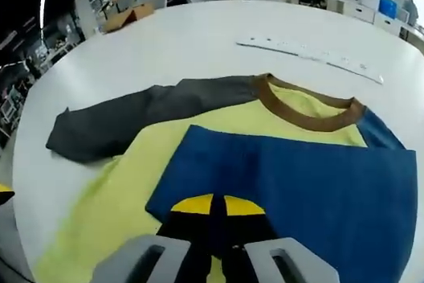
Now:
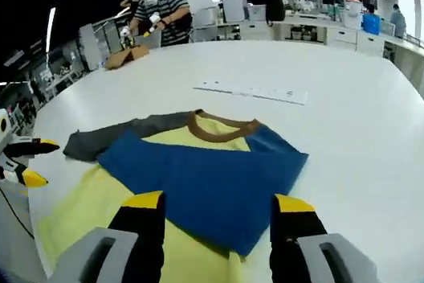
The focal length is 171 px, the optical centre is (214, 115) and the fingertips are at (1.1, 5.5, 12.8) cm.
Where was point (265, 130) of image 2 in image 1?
[370, 115]
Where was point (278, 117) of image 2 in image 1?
[365, 97]
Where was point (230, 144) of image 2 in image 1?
[341, 135]
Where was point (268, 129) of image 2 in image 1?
[372, 114]
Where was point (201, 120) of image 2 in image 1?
[282, 93]
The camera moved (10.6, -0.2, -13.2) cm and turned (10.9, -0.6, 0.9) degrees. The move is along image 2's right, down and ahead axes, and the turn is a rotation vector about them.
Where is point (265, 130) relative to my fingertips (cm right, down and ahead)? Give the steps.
Match in image 1: (370, 115)
Lens distortion: too large to triangulate
Depth ≈ 26.7 cm
Right of the camera ≈ 8.2 cm
Down from the camera ≈ 2.5 cm
From the fingertips = (right, down, depth) − fingertips = (8.2, 2.5, 26.7) − (1.1, 5.5, 12.8) = (7.1, -3.0, 13.9) cm
Is that point where the fingertips would close? no
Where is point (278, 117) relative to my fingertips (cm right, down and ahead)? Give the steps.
Match in image 1: (365, 97)
Lens distortion: too large to triangulate
Depth ≈ 30.0 cm
Right of the camera ≈ 11.7 cm
Down from the camera ≈ 0.5 cm
From the fingertips = (right, down, depth) − fingertips = (11.7, 0.5, 30.0) − (1.1, 5.5, 12.8) = (10.6, -5.0, 17.2) cm
Is that point where the fingertips would close? no
